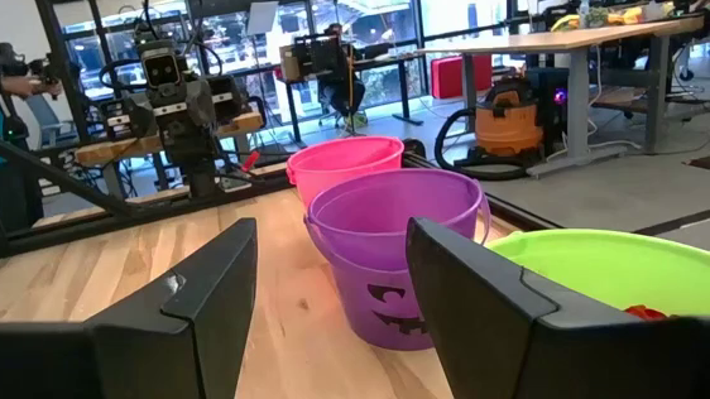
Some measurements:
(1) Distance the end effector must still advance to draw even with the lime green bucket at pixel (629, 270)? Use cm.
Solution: Still 10.4 centimeters.
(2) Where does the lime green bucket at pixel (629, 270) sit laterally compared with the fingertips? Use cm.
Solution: Estimate: 17.8 centimeters right.
